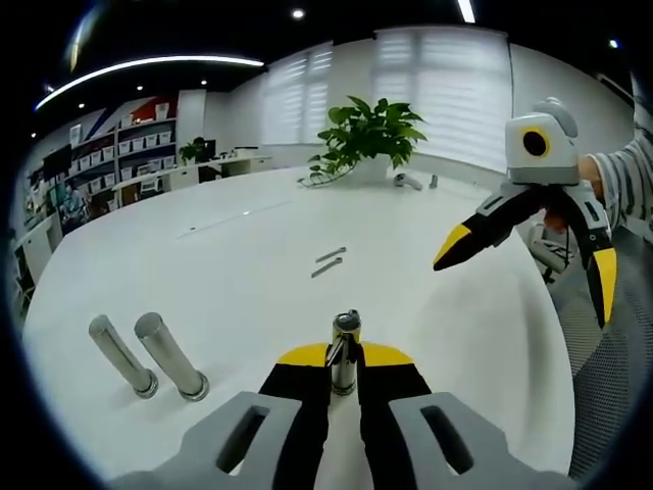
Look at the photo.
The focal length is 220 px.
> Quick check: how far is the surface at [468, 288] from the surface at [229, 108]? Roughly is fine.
5.68 m.
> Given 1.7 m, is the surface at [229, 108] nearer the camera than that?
No.
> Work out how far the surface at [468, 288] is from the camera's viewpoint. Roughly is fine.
0.23 m.
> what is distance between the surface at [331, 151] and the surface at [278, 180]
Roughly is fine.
0.24 m.
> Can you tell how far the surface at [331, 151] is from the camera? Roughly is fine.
0.74 m.
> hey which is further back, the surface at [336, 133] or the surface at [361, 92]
The surface at [361, 92].
